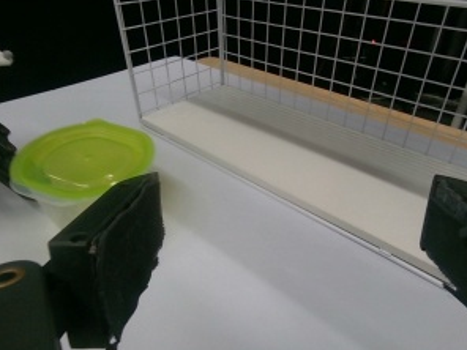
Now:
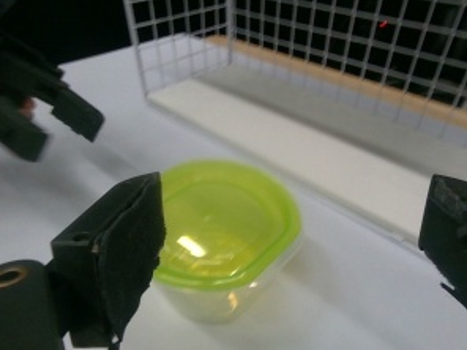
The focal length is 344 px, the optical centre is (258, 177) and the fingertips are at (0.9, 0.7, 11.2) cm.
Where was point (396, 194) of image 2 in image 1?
[384, 210]
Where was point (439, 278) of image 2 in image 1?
[431, 288]
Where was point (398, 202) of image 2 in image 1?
[386, 218]
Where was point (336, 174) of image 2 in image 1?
[326, 191]
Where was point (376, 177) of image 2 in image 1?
[365, 193]
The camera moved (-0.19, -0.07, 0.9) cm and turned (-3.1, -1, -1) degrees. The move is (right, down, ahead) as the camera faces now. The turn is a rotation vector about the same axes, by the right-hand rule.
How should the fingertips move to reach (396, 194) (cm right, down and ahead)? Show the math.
In image 1: (384, 210)
Lens distortion: small
Without the rotation = (384, 210) rotated by (3.1, 1, 1) degrees = (390, 194)
Parallax in x = 390 - 396 = -6 px, too small to triangulate
Depth ≈ 29.5 cm
Right of the camera = (x - centre x) · depth / focal length = (396 - 258) · 29.5 / 344 = 11.8 cm
Down from the camera = (y - centre y) · depth / focal length = (194 - 177) · 29.5 / 344 = 1.5 cm
From the fingertips = (right, down, depth) - fingertips = (11.8, 1.5, 29.5) - (0.9, 0.7, 11.2) = (10.9, 0.8, 18.3) cm
Would closing now pinch that exact spot? no
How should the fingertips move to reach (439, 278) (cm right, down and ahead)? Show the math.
In image 1: (431, 288)
Lens distortion: small
Without the rotation = (431, 288) rotated by (3.1, 1, 1) degrees = (434, 272)
Parallax in y = 272 - 278 = -6 px, too small to triangulate
Depth ≈ 24.5 cm
Right of the camera = (x - centre x) · depth / focal length = (439 - 258) · 24.5 / 344 = 12.9 cm
Down from the camera = (y - centre y) · depth / focal length = (278 - 177) · 24.5 / 344 = 7.2 cm
From the fingertips = (right, down, depth) - fingertips = (12.9, 7.2, 24.5) - (0.9, 0.7, 11.2) = (12.0, 6.5, 13.3) cm
Would closing now pinch that exact spot? no
